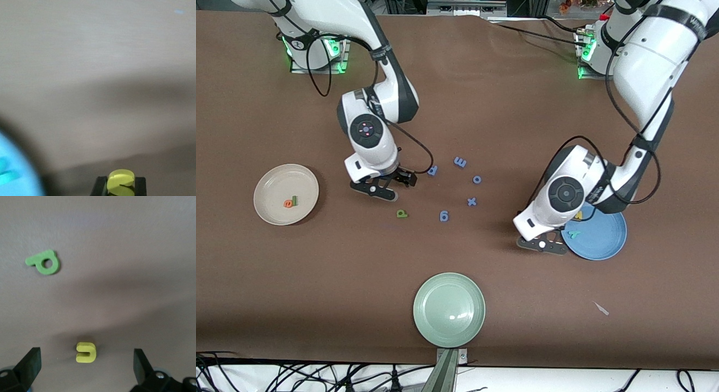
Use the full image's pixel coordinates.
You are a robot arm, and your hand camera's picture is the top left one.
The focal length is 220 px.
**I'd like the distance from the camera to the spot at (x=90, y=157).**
19.5 cm

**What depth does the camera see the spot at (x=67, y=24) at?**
18.4 cm

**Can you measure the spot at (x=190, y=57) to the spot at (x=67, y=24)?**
10.1 cm

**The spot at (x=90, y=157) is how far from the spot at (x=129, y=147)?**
3.5 cm

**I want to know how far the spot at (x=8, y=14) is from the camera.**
19.1 cm

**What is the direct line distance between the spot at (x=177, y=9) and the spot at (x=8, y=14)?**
13.3 cm

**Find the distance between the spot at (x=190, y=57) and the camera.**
17.0 cm

